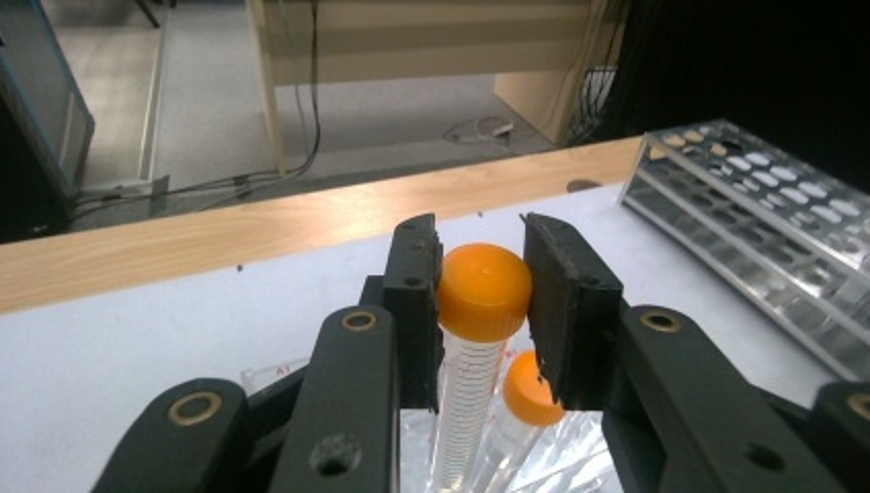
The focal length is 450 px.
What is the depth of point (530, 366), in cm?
13.4
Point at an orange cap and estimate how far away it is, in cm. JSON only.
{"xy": [532, 407], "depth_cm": 12.8}
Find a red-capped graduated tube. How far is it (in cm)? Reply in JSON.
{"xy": [485, 288], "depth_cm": 9.1}
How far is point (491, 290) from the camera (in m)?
0.09
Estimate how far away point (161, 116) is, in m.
1.85
